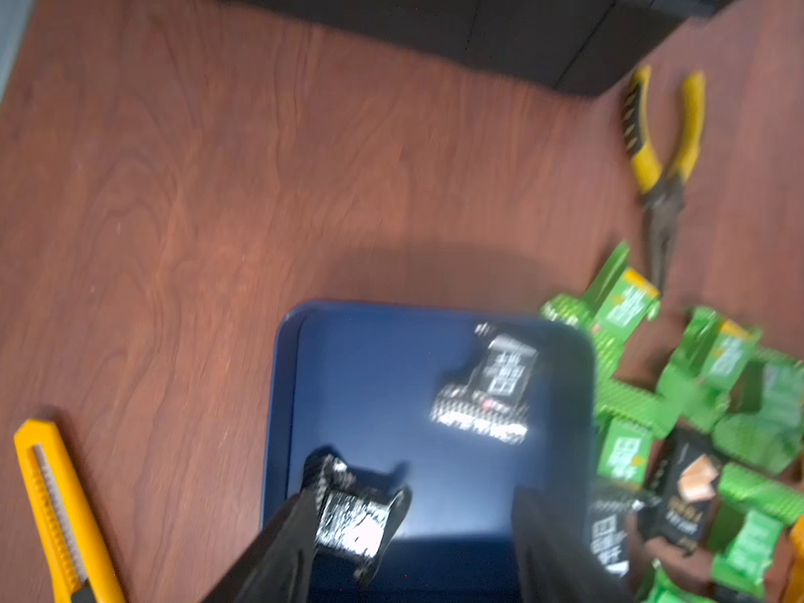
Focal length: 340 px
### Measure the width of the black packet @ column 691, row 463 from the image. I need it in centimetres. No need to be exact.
I'd put it at 5 centimetres.

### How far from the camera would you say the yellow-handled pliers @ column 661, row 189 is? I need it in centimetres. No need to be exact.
Around 26 centimetres.

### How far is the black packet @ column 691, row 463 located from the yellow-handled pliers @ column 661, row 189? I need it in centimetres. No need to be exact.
I'd say 19 centimetres.

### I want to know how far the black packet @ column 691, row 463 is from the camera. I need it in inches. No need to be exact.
It's roughly 10 inches from the lens.

